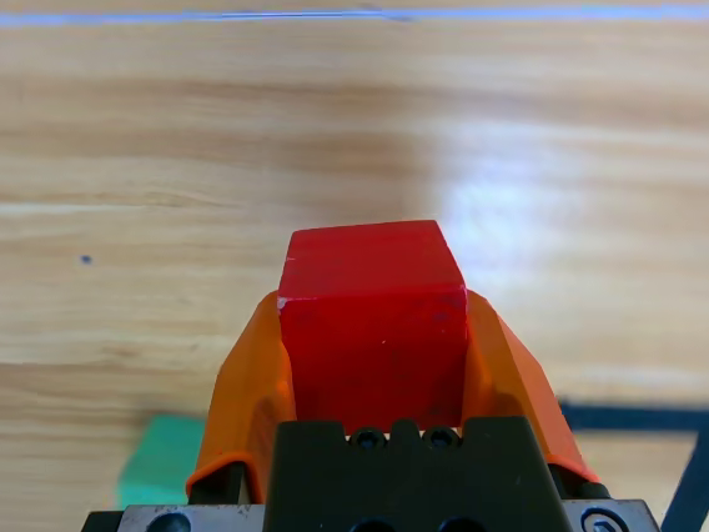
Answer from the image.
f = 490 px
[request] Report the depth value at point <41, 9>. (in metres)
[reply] 0.164
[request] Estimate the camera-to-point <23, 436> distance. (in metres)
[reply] 0.245
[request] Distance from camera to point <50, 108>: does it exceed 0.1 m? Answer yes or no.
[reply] Yes.
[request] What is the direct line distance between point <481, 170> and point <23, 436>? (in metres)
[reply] 0.258
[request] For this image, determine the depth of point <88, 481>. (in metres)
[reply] 0.257
